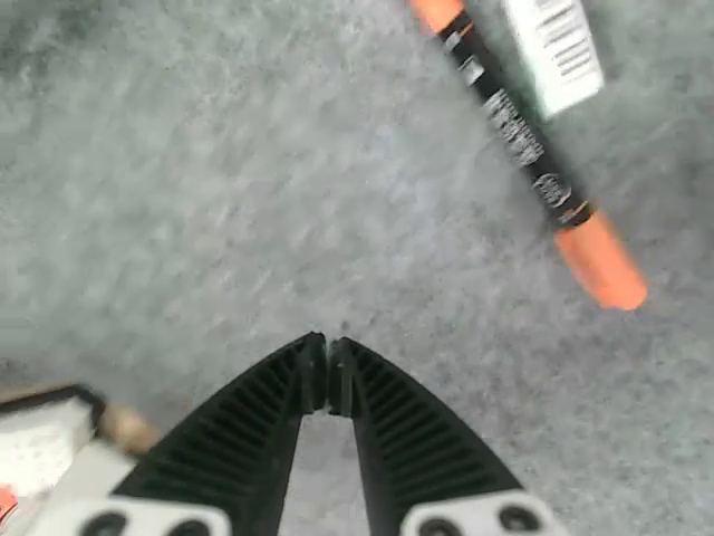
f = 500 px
the point at (559, 322) vs the orange-and-black marker at pixel (519, 139) farther:
the point at (559, 322)
closest between the point at (445, 267) and the white barcoded eraser at pixel (558, 50):
the white barcoded eraser at pixel (558, 50)
the point at (160, 61) range from camera:
16 cm
the point at (125, 419) vs the point at (211, 257) farther:
the point at (125, 419)
3D distance between the white barcoded eraser at pixel (558, 50) and the orange-and-black marker at pixel (519, 139):
3 cm
depth reading for the point at (214, 251):
19 cm
the point at (160, 210) depth:
19 cm
